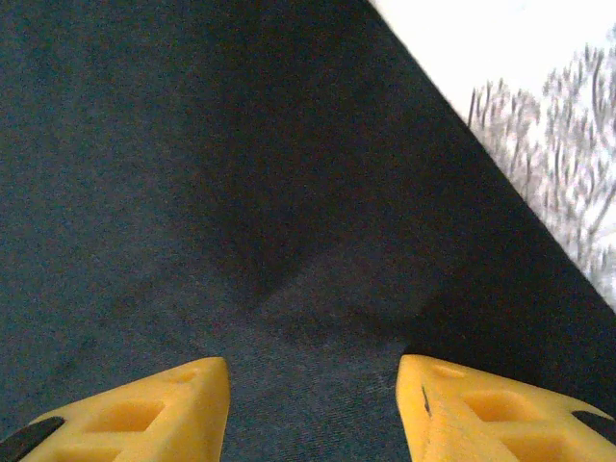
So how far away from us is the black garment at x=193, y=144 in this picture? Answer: 109 millimeters, roughly.
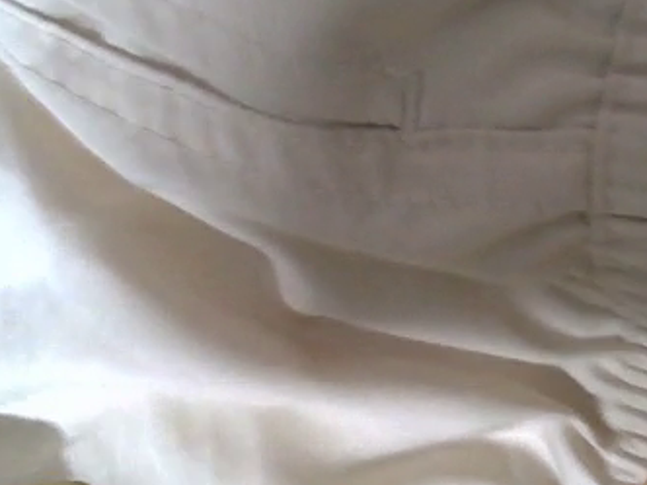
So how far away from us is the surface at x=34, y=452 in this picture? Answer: 196 millimeters, roughly.
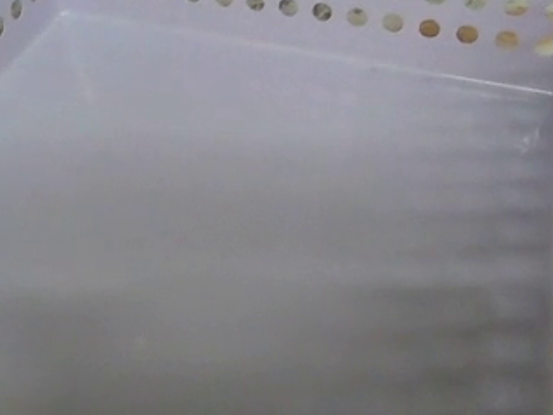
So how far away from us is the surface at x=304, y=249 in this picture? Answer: 229 millimeters, roughly.
